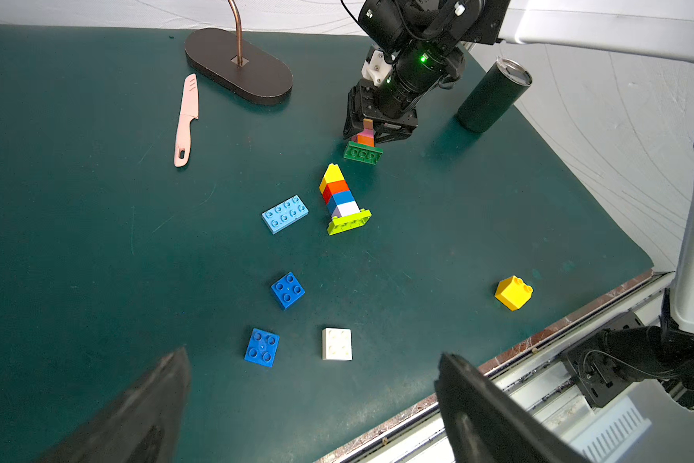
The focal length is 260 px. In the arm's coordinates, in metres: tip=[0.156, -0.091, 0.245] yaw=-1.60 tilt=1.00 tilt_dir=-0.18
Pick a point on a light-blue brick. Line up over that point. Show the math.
Light-blue brick: at (284, 213)
Going straight down, the gripper lands at: (268, 376)
Gap right in the picture: about 0.007 m
Gap up in the picture: about 0.196 m
Picture right, in the arm's axes = (cos(yaw), sin(yaw)) = (cos(-1.60), sin(-1.60)) = (-0.029, -1.000)
Picture up, in the arm's axes = (-sin(yaw), cos(yaw)) = (1.000, -0.029)
Move = gap right * picture right + gap up * picture up = 0.007 * (-0.029, -1.000) + 0.196 * (1.000, -0.029) = (0.196, -0.013) m
Target = tip + move = (0.156, -0.091) + (0.196, -0.013) = (0.352, -0.104) m
Length of the move = sqrt(0.196^2 + (-0.013)^2) = 0.196 m
Lined up before moving (within 0.02 m)? 0.196 >= 0.02, so no
